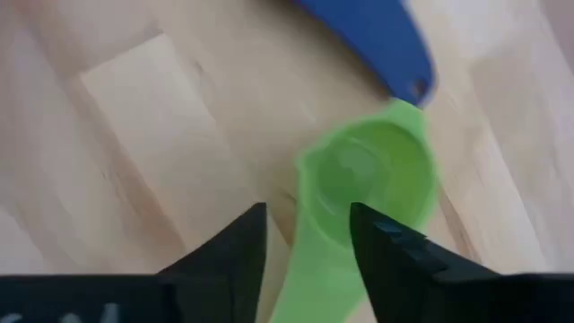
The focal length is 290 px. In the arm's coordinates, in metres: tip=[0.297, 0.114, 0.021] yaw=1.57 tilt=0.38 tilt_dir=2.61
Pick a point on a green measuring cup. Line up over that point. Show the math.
Green measuring cup: pixel (368, 165)
Going straight down, the gripper lands at: (293, 198)
Offset right in the picture ≈ 0.036 m
Offset up in the picture ≈ 0.016 m
Picture right, in the arm's axes = (cos(yaw), sin(yaw)) = (cos(1.57), sin(1.57)) = (0.001, 1.000)
Picture up, in the arm's axes = (-sin(yaw), cos(yaw)) = (-1.000, 0.001)
Move = offset right × picture right + offset up × picture up = 0.036 × (0.001, 1.000) + 0.016 × (-1.000, 0.001) = (-0.016, 0.036) m
Target = tip + move = (0.297, 0.114) + (-0.016, 0.036) = (0.281, 0.150) m
Distance to move = √((-0.016)² + 0.036²) = 0.039 m
Lined up already (within 0.02 m)? 0.039 ≥ 0.02, so no
